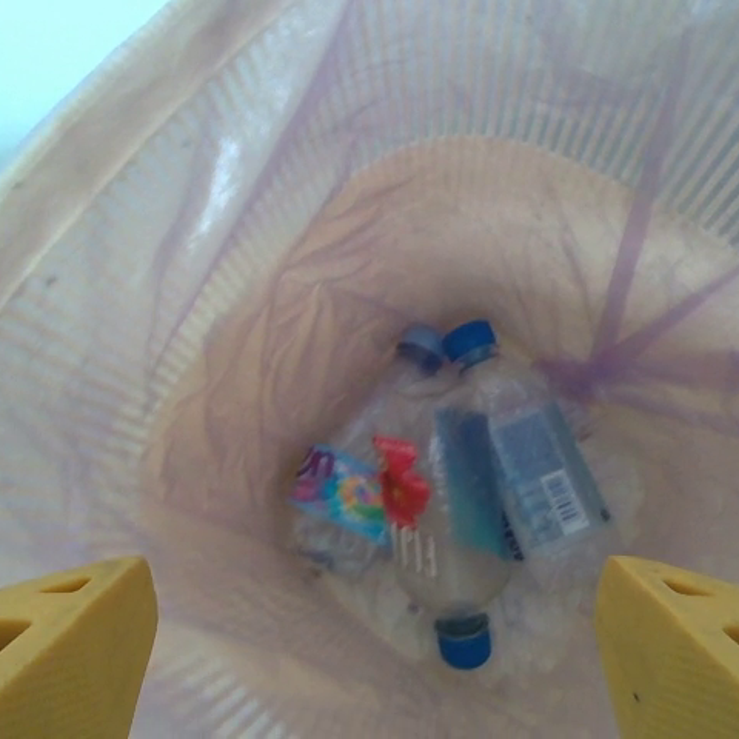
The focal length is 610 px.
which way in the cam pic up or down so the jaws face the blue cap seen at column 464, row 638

Down.

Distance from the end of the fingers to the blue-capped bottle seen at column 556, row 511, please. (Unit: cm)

Around 26.2 cm.

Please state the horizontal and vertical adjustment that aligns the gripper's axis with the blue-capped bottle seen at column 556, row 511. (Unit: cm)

Right 9.9 cm / down 14.8 cm.

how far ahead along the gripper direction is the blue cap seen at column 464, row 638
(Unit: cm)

Around 16.8 cm.

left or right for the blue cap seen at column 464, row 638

Right.

